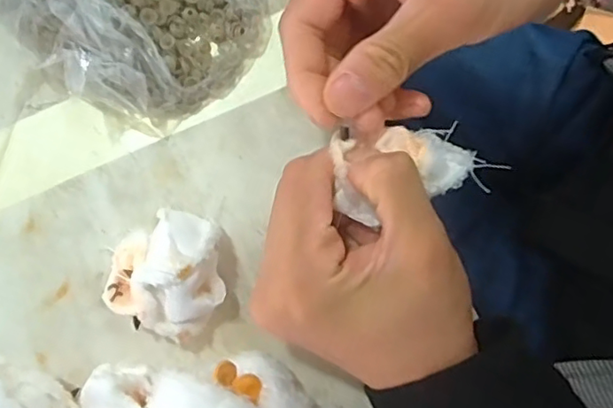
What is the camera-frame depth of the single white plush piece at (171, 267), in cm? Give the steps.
Edge pixels: (172, 209), (173, 341)
True size across the view ≈ 6.4 cm
Size in the image = √((173 − 172)² + (341 − 209)²) = 132 px
Focal length ≈ 580 px
Distance = focal length × true size / size in the image = 580 × 6.4 / 132 = 28.1 cm
